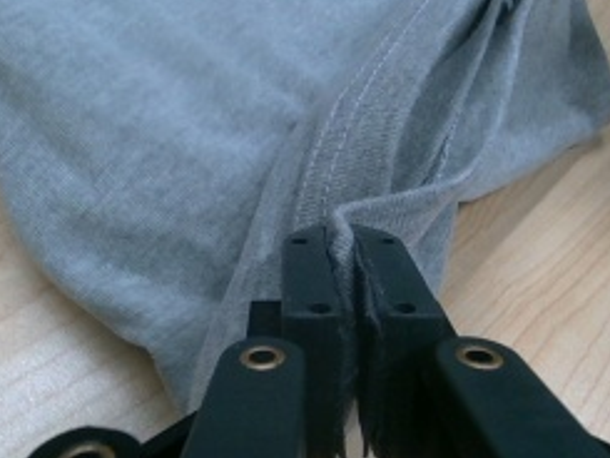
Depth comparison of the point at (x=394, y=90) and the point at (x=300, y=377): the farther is the point at (x=394, y=90).
